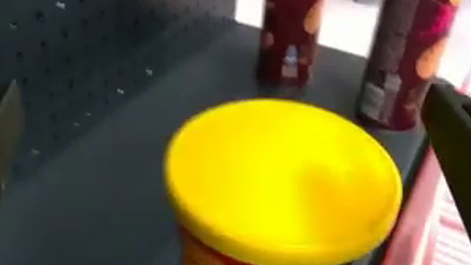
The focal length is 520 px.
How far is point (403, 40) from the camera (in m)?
0.447
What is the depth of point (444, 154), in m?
0.117
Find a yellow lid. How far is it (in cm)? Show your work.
Pixel: (284, 183)
Opposite edges: (167, 185), (400, 185)
Apparent span = 400 - 167 = 233 px
True span ~ 7.0 cm
Depth = focal length * true span / apparent span = 520 * 7.0 / 233 = 15.6 cm
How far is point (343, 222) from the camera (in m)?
0.143
